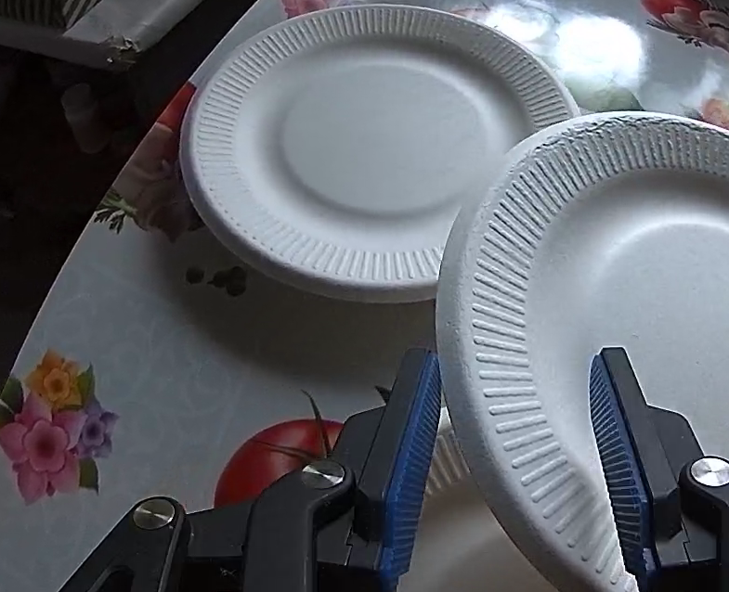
farther object (the surface at (20, 225) | the surface at (305, 276))	The surface at (20, 225)
line length the surface at (634, 170) to the surface at (481, 374)	8.9 centimeters
distance from camera to the surface at (691, 502)	7.0 centimeters
the surface at (481, 374) camera depth	12.3 centimeters
the surface at (74, 442) distance from viewpoint	18.6 centimeters
depth at the surface at (634, 170)	16.1 centimeters
